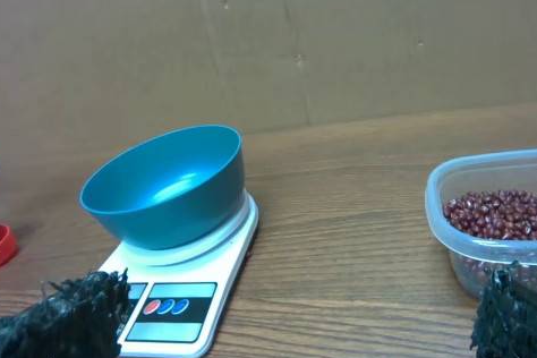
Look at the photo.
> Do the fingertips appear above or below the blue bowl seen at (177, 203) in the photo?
below
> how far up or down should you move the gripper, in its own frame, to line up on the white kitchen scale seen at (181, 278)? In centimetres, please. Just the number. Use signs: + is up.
-17.2
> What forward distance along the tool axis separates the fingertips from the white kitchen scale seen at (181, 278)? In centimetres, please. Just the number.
19.0
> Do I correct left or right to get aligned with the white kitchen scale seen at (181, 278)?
left
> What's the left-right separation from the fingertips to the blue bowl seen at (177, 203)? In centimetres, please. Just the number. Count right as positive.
-11.2
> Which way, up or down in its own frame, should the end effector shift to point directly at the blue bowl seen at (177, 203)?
down
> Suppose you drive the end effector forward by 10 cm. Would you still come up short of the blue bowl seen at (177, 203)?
yes
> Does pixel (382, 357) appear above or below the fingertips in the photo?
below
